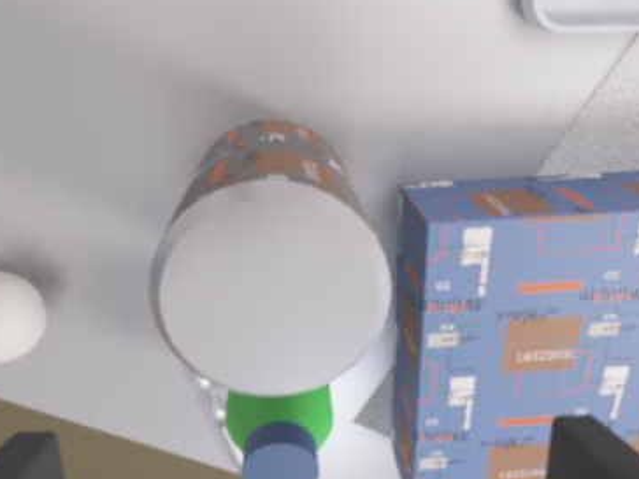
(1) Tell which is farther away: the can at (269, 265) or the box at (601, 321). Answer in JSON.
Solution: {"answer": "box"}
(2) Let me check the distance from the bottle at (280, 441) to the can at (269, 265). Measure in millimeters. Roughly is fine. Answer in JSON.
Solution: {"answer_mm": 77}
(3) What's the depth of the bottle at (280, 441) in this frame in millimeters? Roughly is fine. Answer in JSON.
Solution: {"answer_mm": 199}
